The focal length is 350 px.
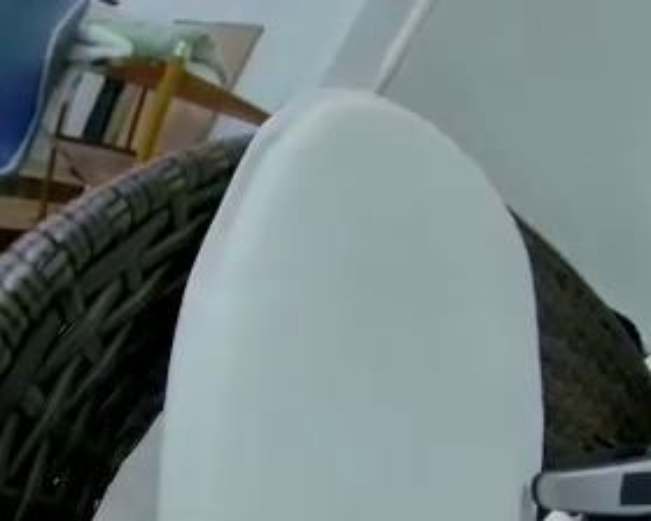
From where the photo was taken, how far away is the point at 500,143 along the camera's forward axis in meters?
0.900

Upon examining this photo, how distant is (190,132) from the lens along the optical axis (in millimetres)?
1196

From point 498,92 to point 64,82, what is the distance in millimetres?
989

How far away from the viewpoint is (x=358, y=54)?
979 millimetres

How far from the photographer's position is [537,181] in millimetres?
843

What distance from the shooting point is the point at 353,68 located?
0.996 m

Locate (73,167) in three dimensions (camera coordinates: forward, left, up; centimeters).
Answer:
(67.4, 53.0, 24.1)

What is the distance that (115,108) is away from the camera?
137.4 centimetres

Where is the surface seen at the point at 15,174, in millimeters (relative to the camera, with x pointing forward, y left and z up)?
(507, 538, 199)

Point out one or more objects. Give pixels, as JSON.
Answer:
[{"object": "cushion", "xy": [355, 386]}]

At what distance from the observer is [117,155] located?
97.0 centimetres

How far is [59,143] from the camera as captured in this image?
0.822 m
